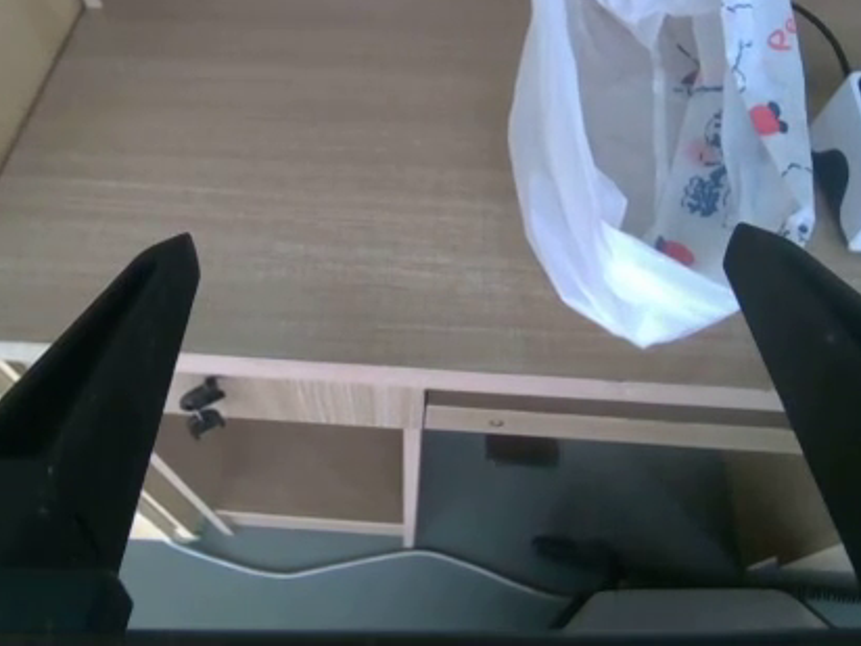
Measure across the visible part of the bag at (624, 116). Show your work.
True size ≈ 19.6 cm
Edges: (510, 128), (803, 99)
Size in the image = √((803 - 510)² + (128 - 99)²) = 294 px
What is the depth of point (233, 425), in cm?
102.4
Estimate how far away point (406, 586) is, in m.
1.029
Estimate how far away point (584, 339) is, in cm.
43.8
